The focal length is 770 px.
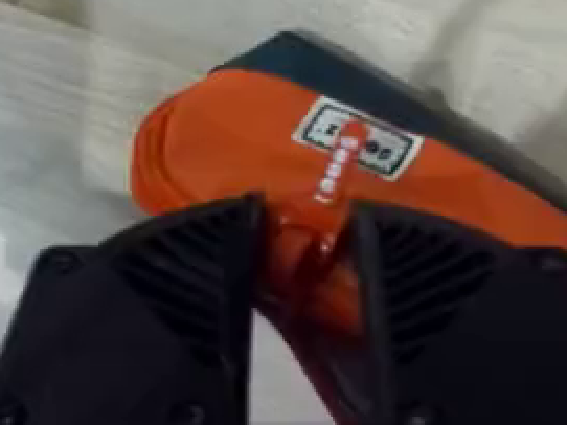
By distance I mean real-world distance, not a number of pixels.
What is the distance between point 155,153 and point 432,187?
0.083 metres

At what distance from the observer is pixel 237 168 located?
22.6cm

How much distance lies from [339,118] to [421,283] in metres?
0.094

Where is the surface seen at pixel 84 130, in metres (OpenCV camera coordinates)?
(-0.085, -0.035, 0.329)

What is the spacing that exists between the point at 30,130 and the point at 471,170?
0.667ft

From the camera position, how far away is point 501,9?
25.7 cm

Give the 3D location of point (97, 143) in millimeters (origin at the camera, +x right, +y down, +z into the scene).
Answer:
(-80, -30, 328)

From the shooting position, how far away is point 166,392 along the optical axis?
0.123m

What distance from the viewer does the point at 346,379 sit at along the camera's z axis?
20.0 centimetres

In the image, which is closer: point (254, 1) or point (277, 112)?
point (277, 112)

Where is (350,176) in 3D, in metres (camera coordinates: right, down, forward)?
(0.020, -0.011, 0.224)

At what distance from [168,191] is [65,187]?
13.1 centimetres

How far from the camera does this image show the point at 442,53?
0.267m

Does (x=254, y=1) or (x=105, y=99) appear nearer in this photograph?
(x=254, y=1)

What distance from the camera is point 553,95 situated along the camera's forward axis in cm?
25.7

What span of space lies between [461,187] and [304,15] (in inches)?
3.86

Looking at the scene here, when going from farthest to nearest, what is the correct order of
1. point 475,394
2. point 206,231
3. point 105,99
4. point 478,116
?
point 105,99
point 478,116
point 206,231
point 475,394

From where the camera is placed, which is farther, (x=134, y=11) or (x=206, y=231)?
(x=134, y=11)

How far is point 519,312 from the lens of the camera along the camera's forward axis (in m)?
0.137

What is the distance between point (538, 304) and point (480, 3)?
15.1cm

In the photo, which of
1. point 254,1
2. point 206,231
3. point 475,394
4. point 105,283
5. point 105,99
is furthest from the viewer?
point 105,99

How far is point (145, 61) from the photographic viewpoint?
31.1 centimetres

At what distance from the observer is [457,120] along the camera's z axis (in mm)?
271
